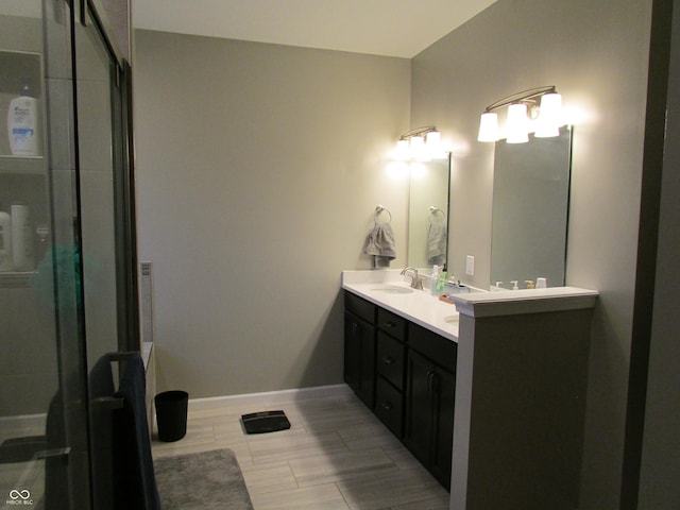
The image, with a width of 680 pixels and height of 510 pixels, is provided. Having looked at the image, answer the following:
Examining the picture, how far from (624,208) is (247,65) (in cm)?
259

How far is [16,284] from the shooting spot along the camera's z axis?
982 millimetres

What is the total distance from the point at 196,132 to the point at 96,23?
5.58 feet

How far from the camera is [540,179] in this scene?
7.77 feet

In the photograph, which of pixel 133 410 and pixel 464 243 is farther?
pixel 464 243

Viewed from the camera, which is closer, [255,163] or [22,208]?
[22,208]

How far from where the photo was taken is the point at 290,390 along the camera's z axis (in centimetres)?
366

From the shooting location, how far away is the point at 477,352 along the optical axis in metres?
1.90

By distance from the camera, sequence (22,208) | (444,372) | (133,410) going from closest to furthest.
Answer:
(22,208) → (133,410) → (444,372)

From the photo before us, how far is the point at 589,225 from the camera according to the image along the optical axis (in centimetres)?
209

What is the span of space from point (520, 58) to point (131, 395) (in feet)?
7.91

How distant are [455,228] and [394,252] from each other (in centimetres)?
65

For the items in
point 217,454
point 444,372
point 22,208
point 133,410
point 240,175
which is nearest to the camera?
point 22,208

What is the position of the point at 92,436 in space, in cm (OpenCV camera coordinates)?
(-71, 52, 136)

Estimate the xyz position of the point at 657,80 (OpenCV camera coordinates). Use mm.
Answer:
(467, -257, 695)

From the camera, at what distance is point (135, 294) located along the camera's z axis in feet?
8.12

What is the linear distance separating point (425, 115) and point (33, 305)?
3.01m

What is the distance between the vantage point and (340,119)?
358 cm

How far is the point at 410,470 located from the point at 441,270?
4.30 ft

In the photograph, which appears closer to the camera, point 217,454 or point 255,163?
point 217,454

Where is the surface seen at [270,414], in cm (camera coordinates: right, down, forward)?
(-49, 113, 335)

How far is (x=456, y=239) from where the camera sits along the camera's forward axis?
10.3 ft

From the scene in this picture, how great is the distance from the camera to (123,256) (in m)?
2.29
